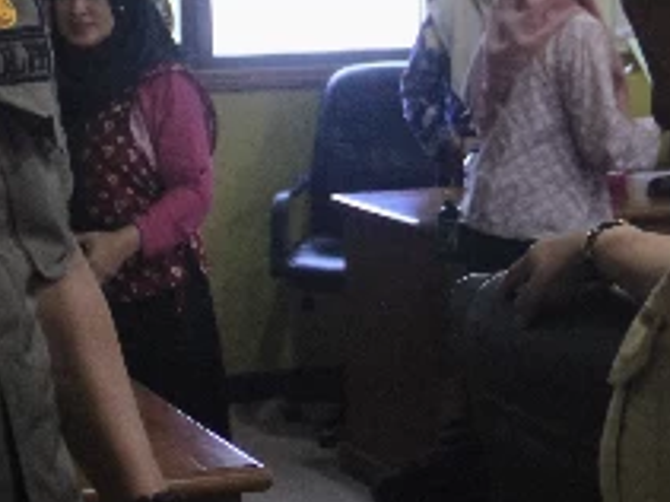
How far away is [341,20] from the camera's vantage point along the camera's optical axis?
6.41 metres

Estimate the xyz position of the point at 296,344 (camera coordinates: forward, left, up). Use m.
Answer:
(6.41, 0.12, -0.29)

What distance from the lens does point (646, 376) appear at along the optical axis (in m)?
1.22

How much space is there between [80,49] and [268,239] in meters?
2.61

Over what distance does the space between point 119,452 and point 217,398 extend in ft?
7.35

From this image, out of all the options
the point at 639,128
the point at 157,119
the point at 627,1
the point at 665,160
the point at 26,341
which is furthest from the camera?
the point at 665,160

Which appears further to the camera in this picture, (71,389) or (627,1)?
(71,389)

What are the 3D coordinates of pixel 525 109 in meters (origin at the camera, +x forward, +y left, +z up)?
(4.44, -0.42, 0.31)

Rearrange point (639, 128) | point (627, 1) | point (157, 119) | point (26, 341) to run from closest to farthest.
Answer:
point (627, 1)
point (26, 341)
point (157, 119)
point (639, 128)

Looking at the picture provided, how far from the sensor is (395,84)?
597cm

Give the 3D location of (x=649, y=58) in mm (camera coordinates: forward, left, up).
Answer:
(1262, -195, 119)

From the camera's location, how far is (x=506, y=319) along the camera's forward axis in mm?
1644

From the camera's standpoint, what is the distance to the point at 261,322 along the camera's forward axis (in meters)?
6.40

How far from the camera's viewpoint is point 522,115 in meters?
4.44

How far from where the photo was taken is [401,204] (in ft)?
17.3

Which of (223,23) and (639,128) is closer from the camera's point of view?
(639,128)

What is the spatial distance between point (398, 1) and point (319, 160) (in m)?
0.79

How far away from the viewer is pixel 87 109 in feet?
12.4

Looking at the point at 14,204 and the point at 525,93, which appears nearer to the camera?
the point at 14,204

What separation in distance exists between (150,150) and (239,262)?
8.42 feet

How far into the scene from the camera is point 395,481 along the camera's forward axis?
4.50 meters

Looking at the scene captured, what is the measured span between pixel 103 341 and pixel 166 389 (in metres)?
2.17

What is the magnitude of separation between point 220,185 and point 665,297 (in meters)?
5.09
